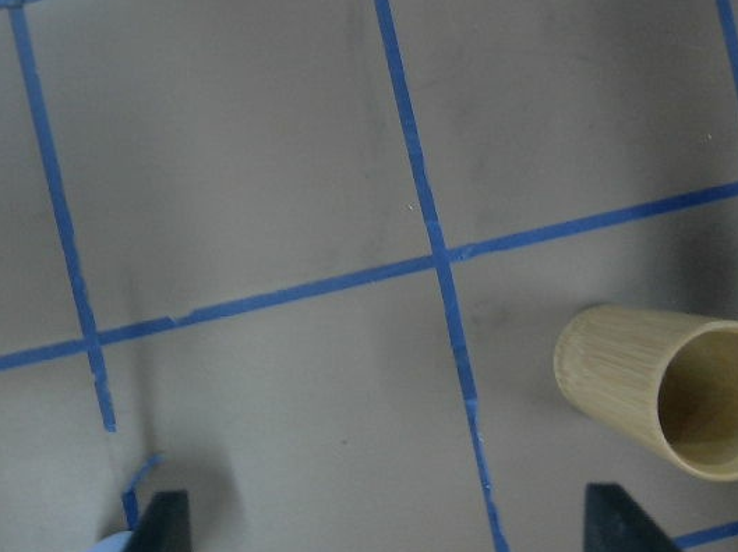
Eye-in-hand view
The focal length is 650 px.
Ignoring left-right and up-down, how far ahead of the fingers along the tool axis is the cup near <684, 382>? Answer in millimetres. 255 millimetres
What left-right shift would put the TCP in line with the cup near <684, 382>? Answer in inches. 8.4 inches to the right
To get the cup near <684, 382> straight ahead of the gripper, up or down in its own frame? down
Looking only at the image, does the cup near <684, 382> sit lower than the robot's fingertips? no
